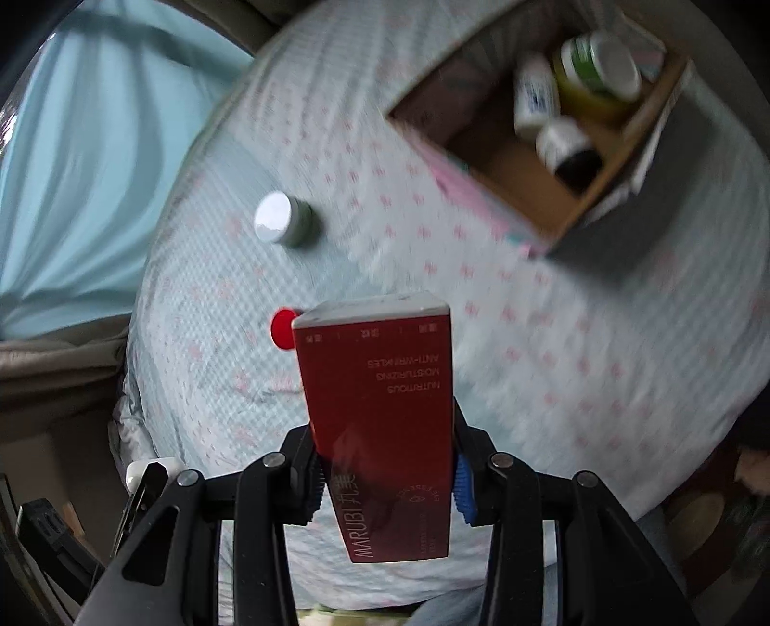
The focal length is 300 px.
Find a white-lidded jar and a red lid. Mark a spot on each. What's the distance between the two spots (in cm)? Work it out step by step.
White-lidded jar: pixel (282, 224), depth ≈ 33.3 cm
Red lid: pixel (283, 329), depth ≈ 34.7 cm
Offset across the image ≈ 12.9 cm
Depth offset = 34.7 - 33.3 = 1.4 cm
Straight-line distance = sqrt(offset across the image^2 + depth offset^2) = sqrt(12.9^2 + 1.4^2) = 13.0 cm
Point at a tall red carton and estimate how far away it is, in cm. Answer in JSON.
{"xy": [380, 424], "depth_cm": 7.7}
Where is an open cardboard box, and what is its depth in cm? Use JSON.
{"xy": [486, 159], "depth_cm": 25.4}
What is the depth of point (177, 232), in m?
0.51
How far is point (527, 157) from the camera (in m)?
0.24
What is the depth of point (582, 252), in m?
0.23
